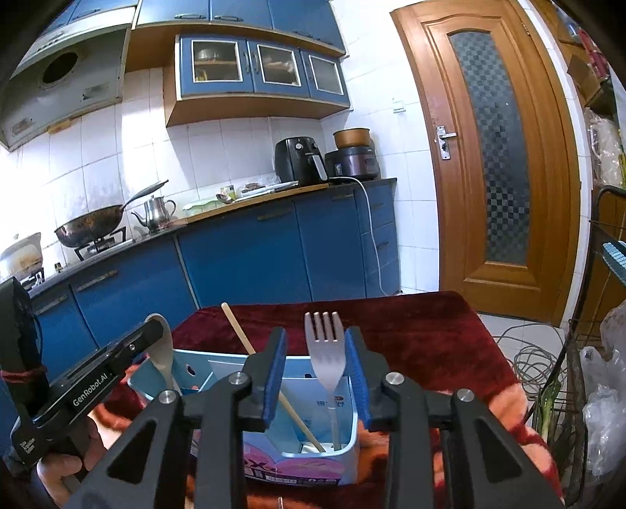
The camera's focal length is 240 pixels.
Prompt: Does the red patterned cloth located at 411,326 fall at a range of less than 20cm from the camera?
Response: No.

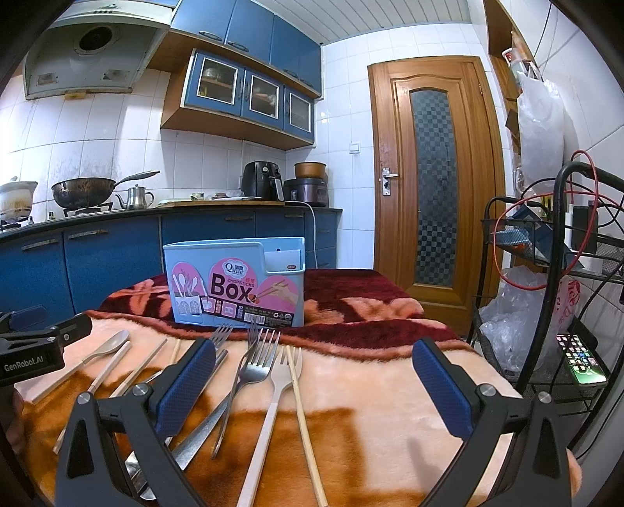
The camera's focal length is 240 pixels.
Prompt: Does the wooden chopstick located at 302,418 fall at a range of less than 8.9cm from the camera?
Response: No.

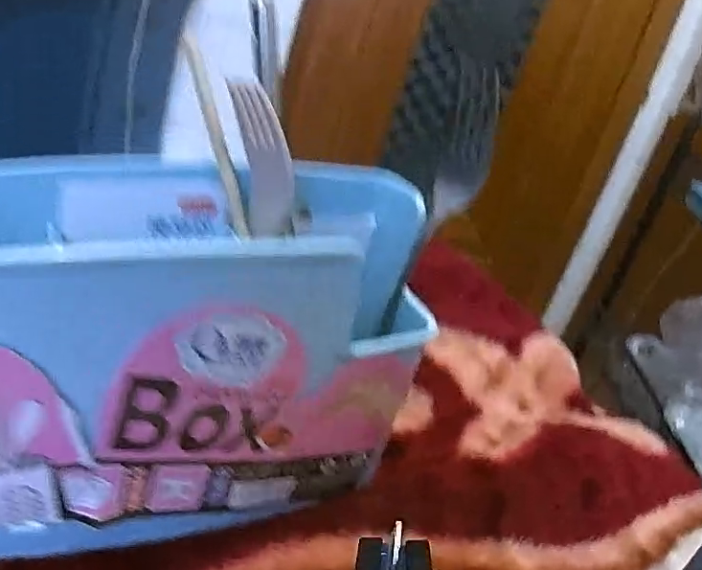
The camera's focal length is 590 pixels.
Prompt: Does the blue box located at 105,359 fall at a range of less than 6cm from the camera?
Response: No.

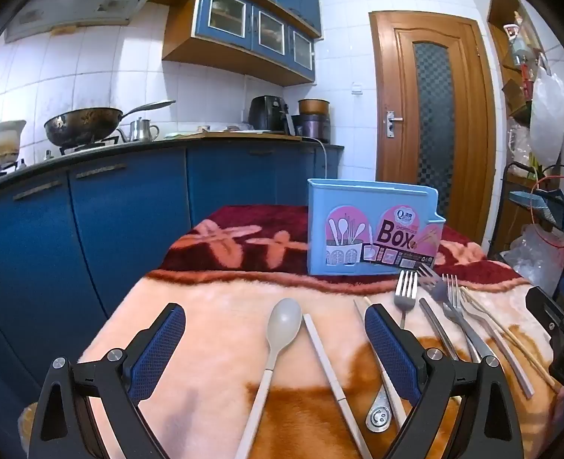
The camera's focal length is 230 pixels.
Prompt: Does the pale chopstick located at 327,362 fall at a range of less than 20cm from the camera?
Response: Yes.

